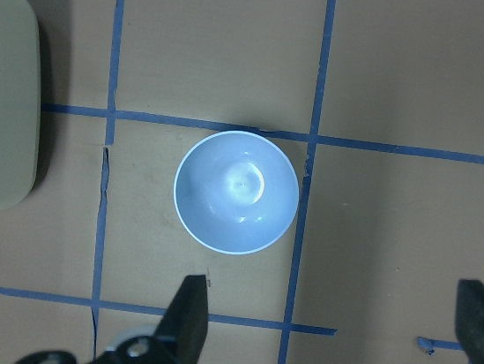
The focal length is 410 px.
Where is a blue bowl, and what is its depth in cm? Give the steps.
Pixel: (235, 183)
Endpoints: (174, 192), (298, 192)
Apparent span = 298 - 174 = 124 px
Real span ≈ 13.6 cm
Depth = focal length × real span / apparent span = 410 × 13.6 / 124 = 45.0 cm
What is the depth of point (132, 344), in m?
0.102
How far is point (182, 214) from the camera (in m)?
0.450
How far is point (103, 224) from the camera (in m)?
0.506
